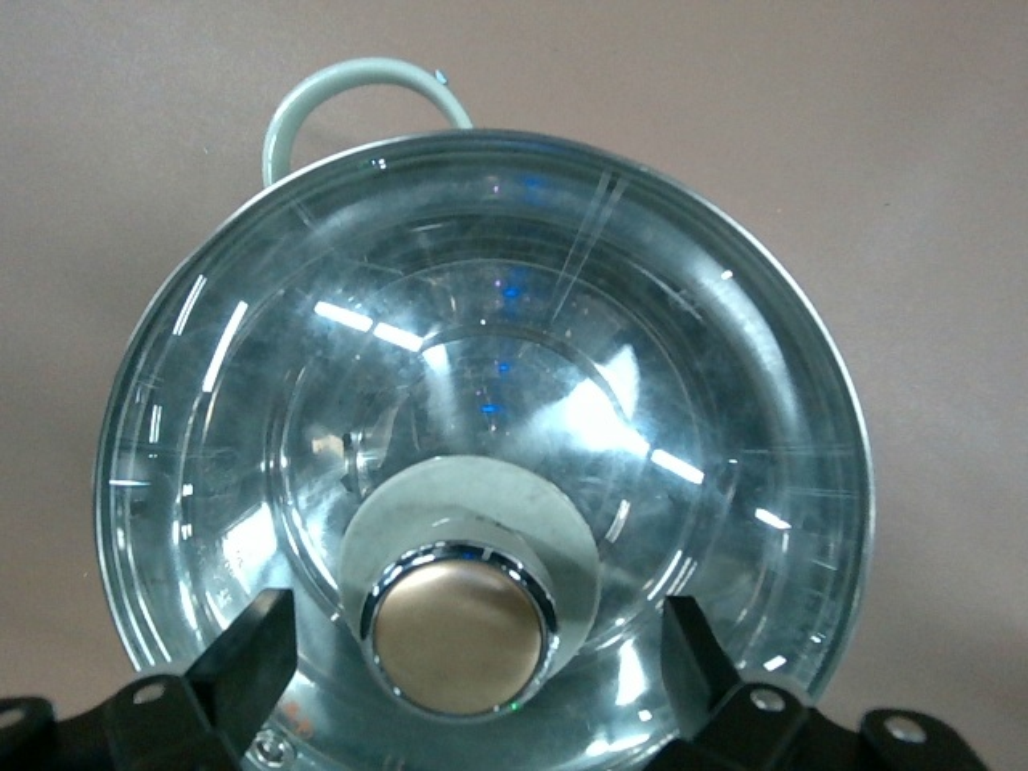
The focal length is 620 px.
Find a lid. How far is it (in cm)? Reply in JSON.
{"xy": [479, 381], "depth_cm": 21.1}
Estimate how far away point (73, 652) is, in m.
0.343
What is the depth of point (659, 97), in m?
0.310
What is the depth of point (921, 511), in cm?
33.4
